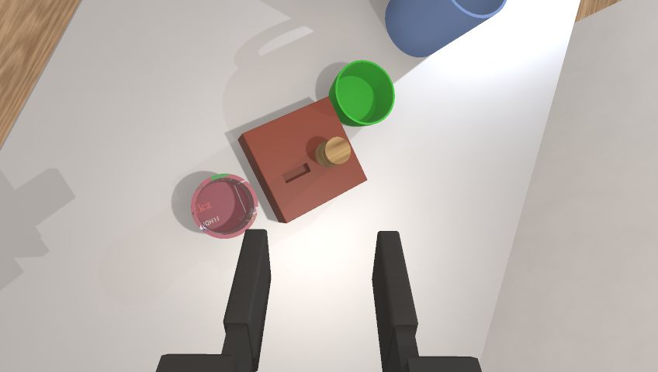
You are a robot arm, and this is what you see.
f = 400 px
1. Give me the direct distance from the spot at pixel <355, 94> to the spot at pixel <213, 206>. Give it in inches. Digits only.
7.6
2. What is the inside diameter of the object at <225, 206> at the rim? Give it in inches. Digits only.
2.0
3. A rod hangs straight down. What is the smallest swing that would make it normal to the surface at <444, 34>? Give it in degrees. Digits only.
90
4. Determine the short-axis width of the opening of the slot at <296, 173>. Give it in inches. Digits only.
0.4
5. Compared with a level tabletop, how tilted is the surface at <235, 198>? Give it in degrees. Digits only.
0
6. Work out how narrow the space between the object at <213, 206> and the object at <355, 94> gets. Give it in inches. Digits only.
4.7
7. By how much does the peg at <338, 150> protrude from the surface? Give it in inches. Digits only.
1.1
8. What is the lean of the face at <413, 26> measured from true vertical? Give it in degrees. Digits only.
0
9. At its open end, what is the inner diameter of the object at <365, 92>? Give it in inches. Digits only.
2.5
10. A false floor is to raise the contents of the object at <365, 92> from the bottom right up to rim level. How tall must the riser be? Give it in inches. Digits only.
1.2
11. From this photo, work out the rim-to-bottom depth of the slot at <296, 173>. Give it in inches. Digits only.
0.3
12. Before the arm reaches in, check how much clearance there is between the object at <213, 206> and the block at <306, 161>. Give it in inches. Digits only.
0.6
